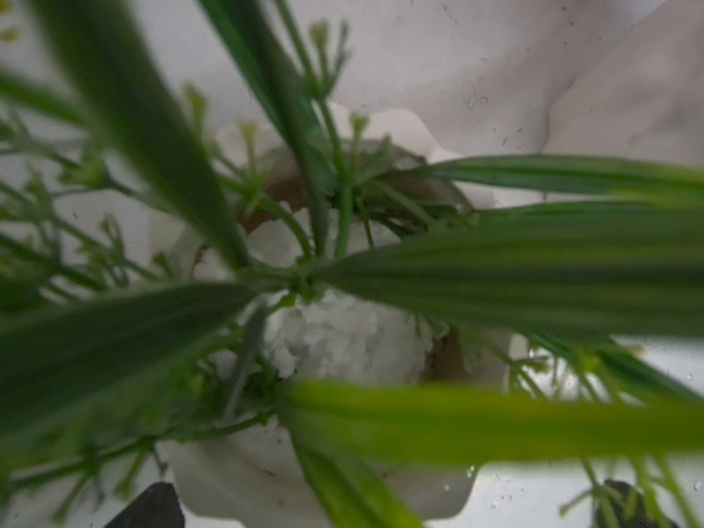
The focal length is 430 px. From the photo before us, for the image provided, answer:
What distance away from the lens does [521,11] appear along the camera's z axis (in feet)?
0.561

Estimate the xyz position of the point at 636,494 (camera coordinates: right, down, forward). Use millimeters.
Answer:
(58, 44, 84)

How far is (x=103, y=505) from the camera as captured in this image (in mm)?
156

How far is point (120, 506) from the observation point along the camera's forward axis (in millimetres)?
157

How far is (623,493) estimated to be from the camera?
0.086 meters

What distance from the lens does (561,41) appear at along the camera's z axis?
0.172 meters

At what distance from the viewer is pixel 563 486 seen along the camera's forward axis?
0.172m

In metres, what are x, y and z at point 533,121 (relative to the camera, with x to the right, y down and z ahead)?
(0.075, -0.055, 0.171)

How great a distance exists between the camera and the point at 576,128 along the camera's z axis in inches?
6.02

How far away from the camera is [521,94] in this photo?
17.1cm

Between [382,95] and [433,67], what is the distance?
2.3 centimetres

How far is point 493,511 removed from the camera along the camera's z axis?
169 millimetres

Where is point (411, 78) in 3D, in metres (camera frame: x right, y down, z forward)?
(0.024, -0.068, 0.167)

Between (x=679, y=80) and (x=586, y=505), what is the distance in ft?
0.504

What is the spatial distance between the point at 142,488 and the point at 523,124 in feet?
0.631

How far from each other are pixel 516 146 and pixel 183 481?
155mm
